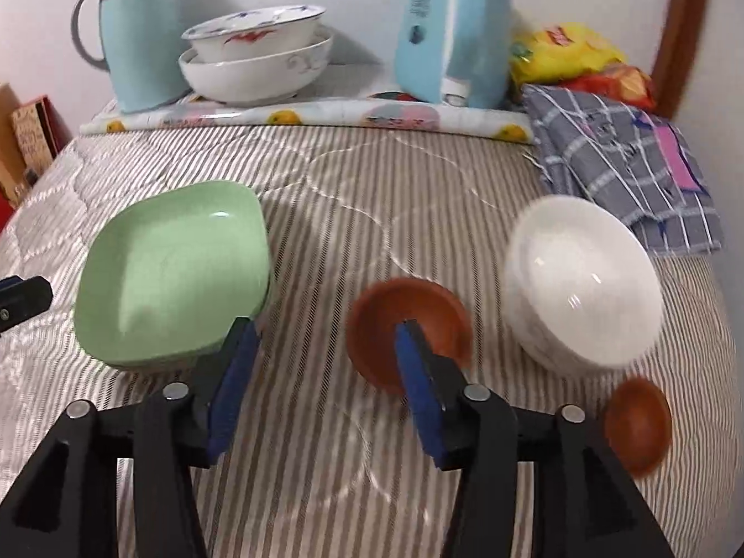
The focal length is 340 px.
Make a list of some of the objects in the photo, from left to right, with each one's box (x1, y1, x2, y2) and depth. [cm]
- green square bowl: [74, 181, 270, 369], 22.7 cm
- white bowl: [179, 29, 333, 107], 33.0 cm
- white bowl: [182, 5, 325, 63], 30.3 cm
- brown bowl: [346, 278, 471, 396], 19.3 cm
- white bowl: [502, 196, 663, 377], 19.0 cm
- yellow snack bag: [510, 23, 626, 86], 31.0 cm

